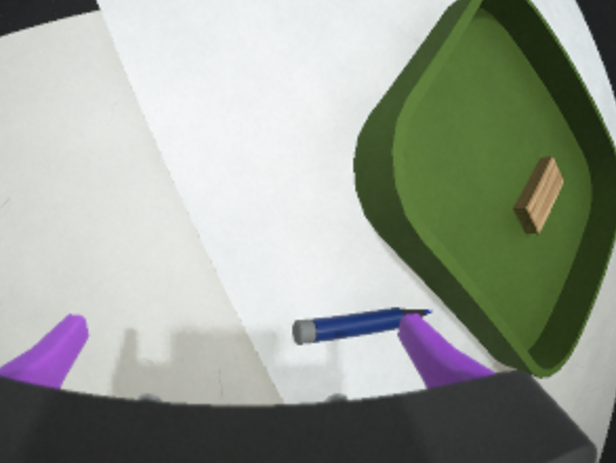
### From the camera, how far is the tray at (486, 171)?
10.7 inches.

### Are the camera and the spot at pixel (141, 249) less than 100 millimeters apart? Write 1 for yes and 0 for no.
0

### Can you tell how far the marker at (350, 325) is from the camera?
8.6 inches.

